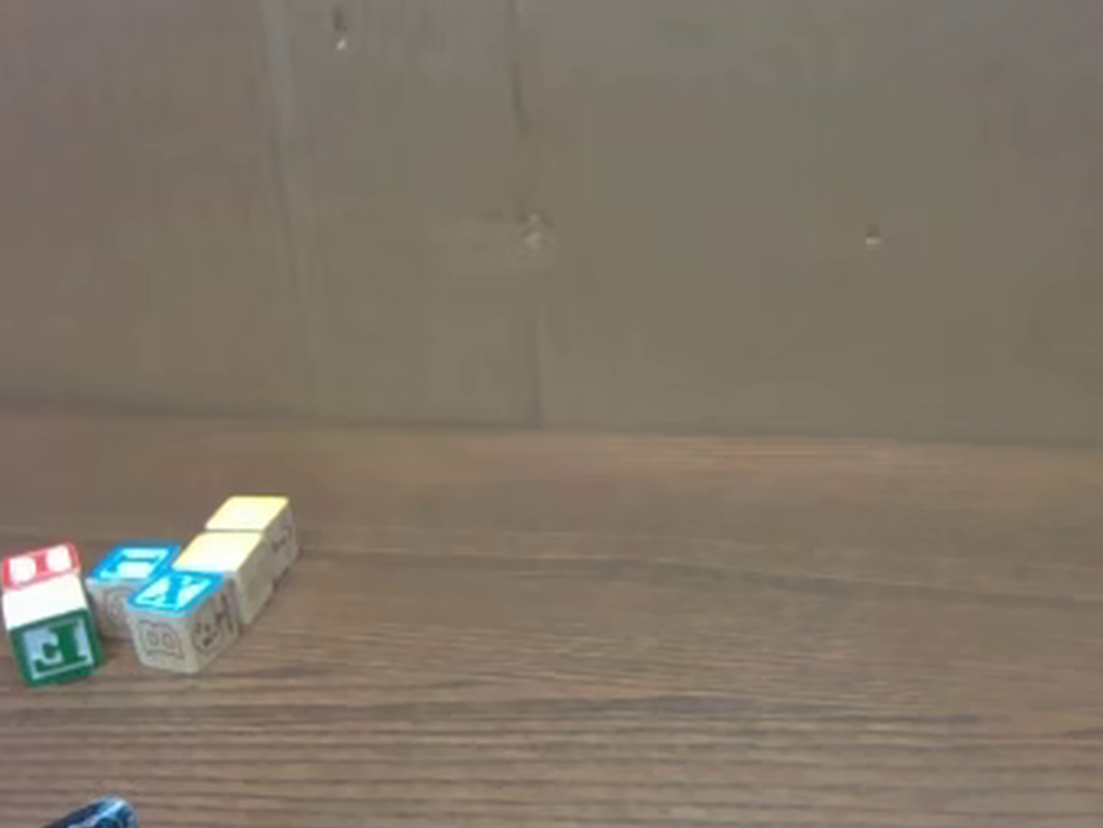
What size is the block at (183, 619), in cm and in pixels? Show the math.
Physical size ≈ 4.0 cm
Edges: (183, 573), (183, 670)
Apparent size = 670 - 573 = 97 px
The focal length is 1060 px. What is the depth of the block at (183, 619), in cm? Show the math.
Depth = focal length * physical size / apparent size = 1060 * 4.0 / 97 = 43.7 cm
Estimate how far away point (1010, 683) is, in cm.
41.3
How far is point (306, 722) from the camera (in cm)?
40.3
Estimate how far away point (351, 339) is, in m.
0.647
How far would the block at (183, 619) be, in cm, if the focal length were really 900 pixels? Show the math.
Depth = focal length * physical size / apparent size = 900 * 4.0 / 97 = 37.1 cm
